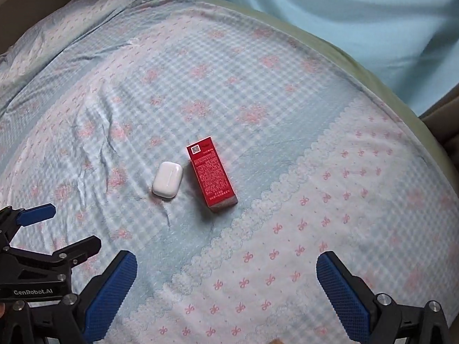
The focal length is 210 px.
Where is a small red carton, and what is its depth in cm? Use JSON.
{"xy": [216, 186], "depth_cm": 29.9}
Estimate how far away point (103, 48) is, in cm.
49.4
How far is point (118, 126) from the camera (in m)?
0.386
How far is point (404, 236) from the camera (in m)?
0.282
